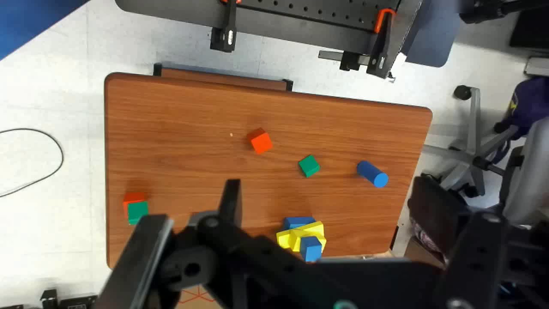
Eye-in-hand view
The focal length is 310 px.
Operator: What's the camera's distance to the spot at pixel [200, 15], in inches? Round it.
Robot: Around 18 in.
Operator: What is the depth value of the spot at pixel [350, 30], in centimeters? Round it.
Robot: Around 52 cm.
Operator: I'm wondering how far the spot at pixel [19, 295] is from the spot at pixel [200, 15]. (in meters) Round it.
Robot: Around 1.48 m.
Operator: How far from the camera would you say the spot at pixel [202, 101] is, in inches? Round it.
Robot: Around 19 in.
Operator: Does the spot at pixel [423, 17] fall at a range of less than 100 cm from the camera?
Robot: Yes.
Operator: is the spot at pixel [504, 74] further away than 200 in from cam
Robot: No.
